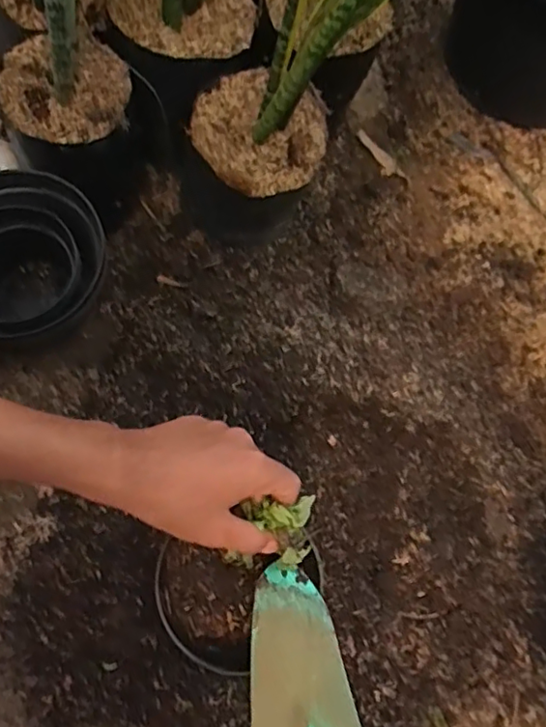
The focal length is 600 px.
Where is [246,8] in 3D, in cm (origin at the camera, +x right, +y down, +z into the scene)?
(-3.0, -39.3, 66.0)

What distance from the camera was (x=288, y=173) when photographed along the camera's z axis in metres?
0.640

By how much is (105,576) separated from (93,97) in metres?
0.506

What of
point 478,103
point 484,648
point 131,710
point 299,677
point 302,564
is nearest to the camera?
point 299,677

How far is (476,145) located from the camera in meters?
0.862

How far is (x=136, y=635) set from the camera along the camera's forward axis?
62.5 centimetres

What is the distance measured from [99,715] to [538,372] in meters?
0.634

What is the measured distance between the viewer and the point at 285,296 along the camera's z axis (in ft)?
2.420

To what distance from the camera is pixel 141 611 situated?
63.7cm

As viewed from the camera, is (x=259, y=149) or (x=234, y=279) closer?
(x=259, y=149)

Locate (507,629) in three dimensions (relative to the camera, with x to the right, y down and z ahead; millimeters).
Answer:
(251, 287, 681)

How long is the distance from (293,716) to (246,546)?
0.329 ft

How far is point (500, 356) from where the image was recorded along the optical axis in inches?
30.18

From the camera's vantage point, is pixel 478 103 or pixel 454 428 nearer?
pixel 454 428

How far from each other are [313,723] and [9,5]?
73.5 centimetres

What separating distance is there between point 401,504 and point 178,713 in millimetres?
310

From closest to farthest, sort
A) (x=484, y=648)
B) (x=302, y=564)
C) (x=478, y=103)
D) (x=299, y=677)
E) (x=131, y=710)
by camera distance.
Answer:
(x=299, y=677)
(x=302, y=564)
(x=131, y=710)
(x=484, y=648)
(x=478, y=103)

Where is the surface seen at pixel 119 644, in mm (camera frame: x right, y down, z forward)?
(-160, 292, 620)

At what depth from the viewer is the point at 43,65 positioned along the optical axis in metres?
0.611

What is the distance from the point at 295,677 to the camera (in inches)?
15.28

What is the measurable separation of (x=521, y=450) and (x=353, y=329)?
0.803ft

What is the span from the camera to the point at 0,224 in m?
0.581

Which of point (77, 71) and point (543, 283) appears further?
point (543, 283)
